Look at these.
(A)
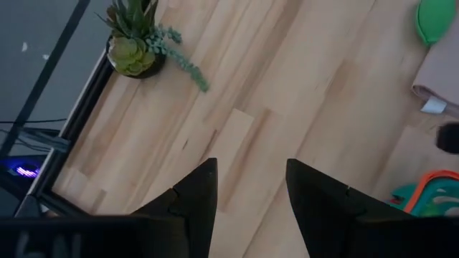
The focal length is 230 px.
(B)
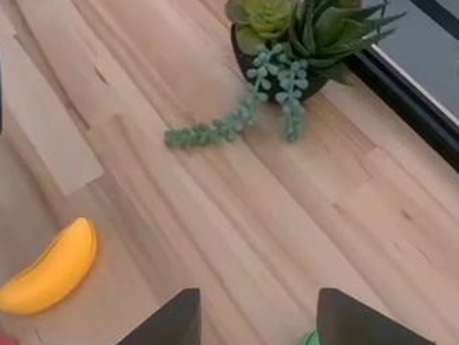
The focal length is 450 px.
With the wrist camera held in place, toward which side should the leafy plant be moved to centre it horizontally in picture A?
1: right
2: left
1
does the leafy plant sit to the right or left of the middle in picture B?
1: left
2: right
2
